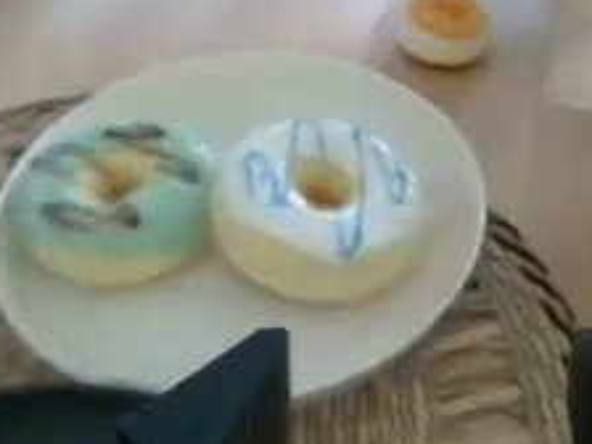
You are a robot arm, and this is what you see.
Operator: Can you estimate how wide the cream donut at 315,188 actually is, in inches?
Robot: 3.1 in
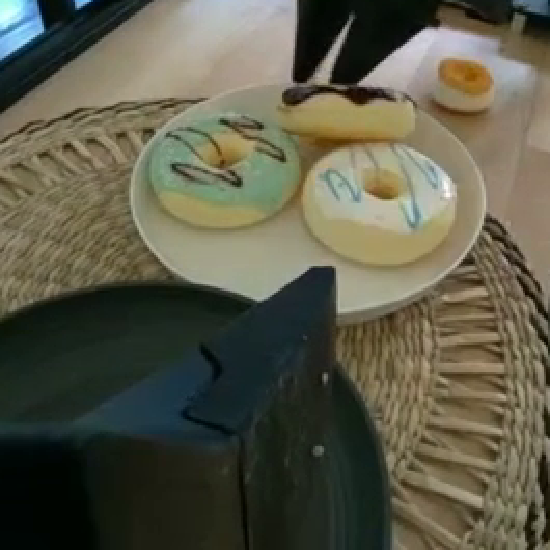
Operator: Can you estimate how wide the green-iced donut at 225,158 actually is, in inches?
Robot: 3.1 in
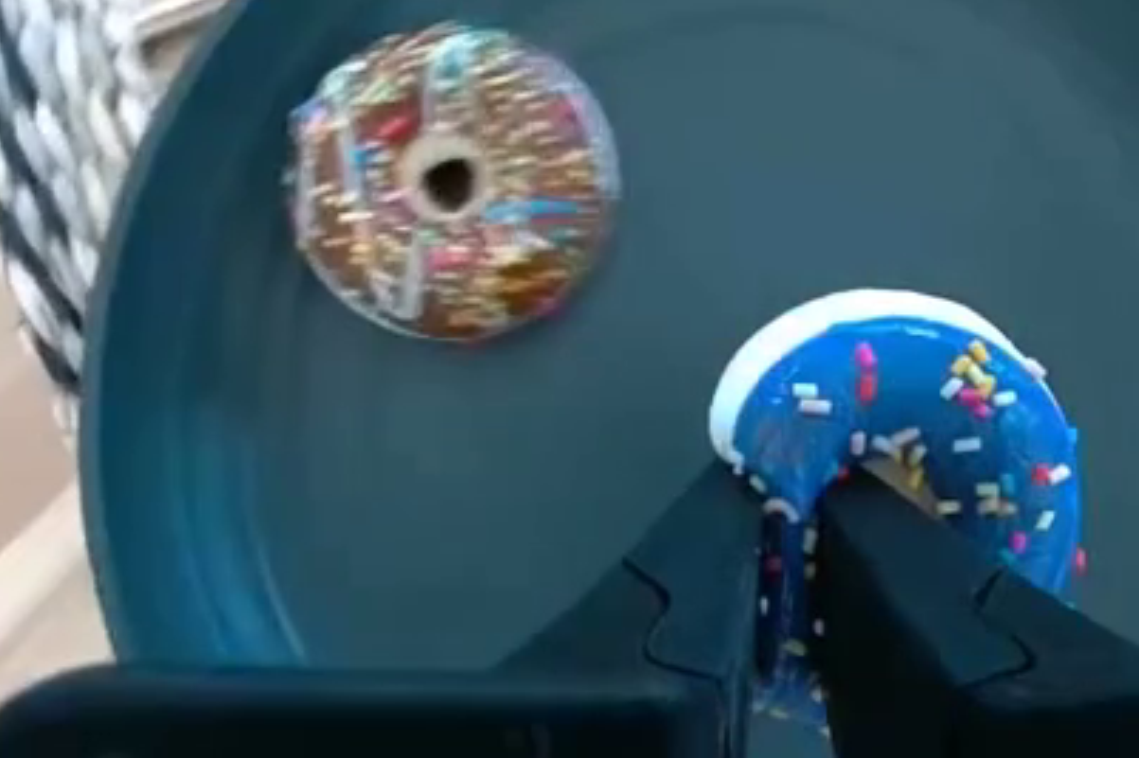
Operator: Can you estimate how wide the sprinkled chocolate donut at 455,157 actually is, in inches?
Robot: 1.9 in
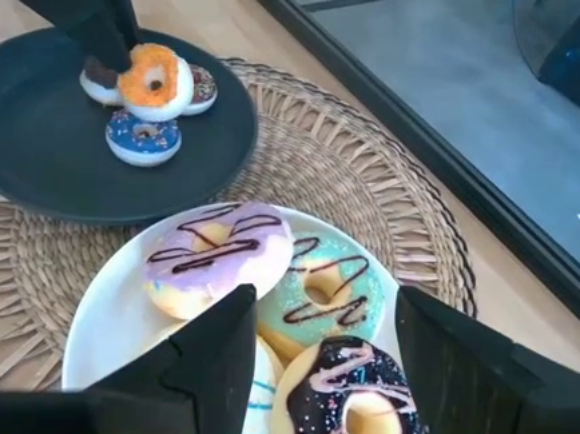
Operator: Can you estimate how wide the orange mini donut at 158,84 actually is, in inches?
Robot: 1.7 in
